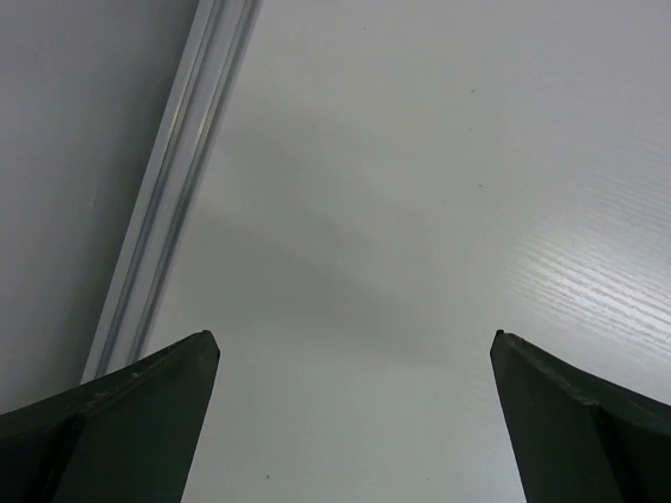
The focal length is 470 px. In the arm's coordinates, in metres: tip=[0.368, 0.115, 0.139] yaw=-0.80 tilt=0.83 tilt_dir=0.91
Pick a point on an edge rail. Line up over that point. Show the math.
Edge rail: pixel (167, 201)
Going straight down, the gripper lands at: (392, 303)
Gap right in the picture ~ -0.157 m
Gap up in the picture ~ 0.067 m
Picture right, in the arm's axes = (cos(yaw), sin(yaw)) = (cos(-0.80), sin(-0.80)) = (0.697, -0.717)
Picture up, in the arm's axes = (-sin(yaw), cos(yaw)) = (0.717, 0.697)
Move = gap right * picture right + gap up * picture up = -0.157 * (0.697, -0.717) + 0.067 * (0.717, 0.697) = (-0.061, 0.159) m
New position = tip + move = (0.368, 0.115) + (-0.061, 0.159) = (0.307, 0.274) m
Distance to move = sqrt((-0.061)**2 + 0.159**2) = 0.170 m
Already lined up (within 0.02 m)? 0.170 >= 0.02, so no
